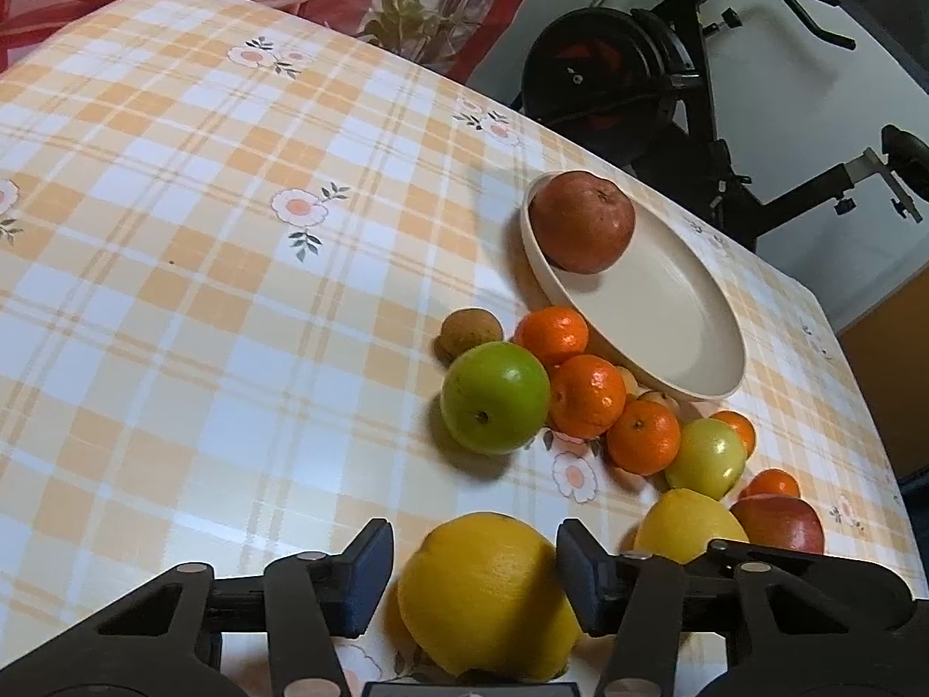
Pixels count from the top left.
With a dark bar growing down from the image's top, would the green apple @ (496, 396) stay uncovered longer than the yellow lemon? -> no
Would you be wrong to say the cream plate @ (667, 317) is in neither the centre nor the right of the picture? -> yes
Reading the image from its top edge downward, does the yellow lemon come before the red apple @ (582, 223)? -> no
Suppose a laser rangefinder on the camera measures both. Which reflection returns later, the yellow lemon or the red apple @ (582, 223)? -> the red apple
